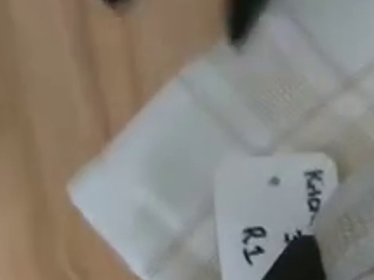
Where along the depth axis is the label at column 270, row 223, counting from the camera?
Approximately 16.4 centimeters.

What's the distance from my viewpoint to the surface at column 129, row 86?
Approximately 19.0 centimeters.

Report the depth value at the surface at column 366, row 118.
Approximately 16.7 centimeters.

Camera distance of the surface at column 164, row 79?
Approximately 18.8 centimeters.

